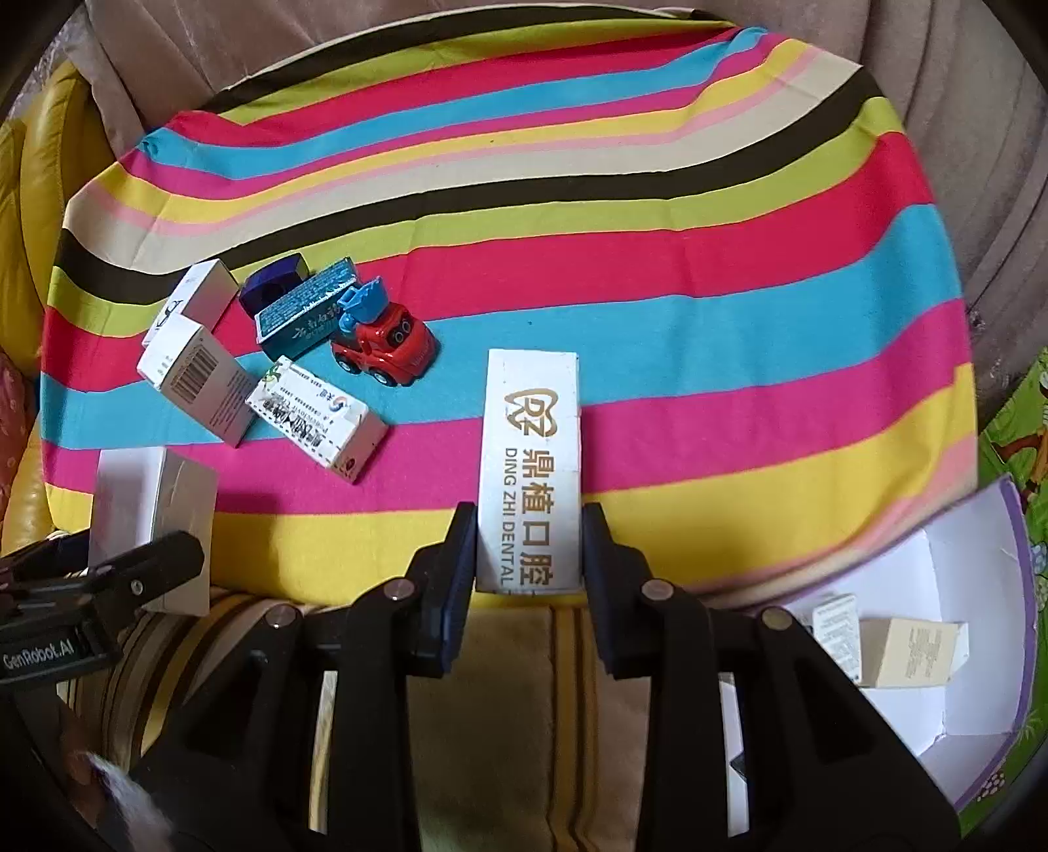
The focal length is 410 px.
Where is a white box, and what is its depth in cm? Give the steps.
Pixel: (529, 445)
Edges: (480, 471), (579, 473)
Apparent size = √((579 - 480)² + (473 - 471)²) = 99 px
True size ≈ 2.9 cm
Distance = focal length · true size / apparent size = 410 · 2.9 / 99 = 12.0 cm
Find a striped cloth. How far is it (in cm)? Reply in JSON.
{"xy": [700, 208], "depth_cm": 25.3}
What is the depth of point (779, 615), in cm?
6.6
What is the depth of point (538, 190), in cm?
28.0
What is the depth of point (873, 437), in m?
0.151
